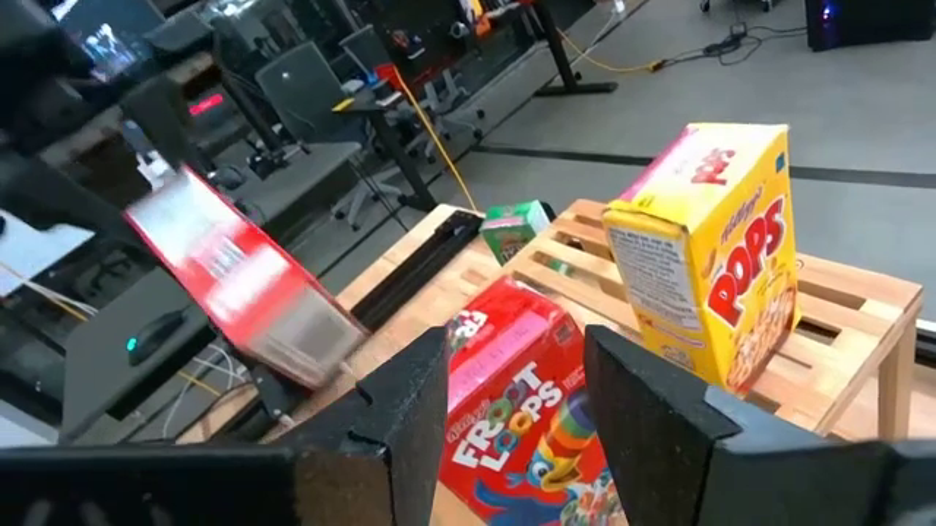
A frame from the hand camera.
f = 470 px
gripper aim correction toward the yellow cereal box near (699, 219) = right 71 mm, up 10 mm
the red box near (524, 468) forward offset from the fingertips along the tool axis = 48 mm
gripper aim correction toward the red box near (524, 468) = right 8 mm, down 84 mm
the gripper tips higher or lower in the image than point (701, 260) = lower
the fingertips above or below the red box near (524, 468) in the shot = above
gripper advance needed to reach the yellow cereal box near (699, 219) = 71 mm
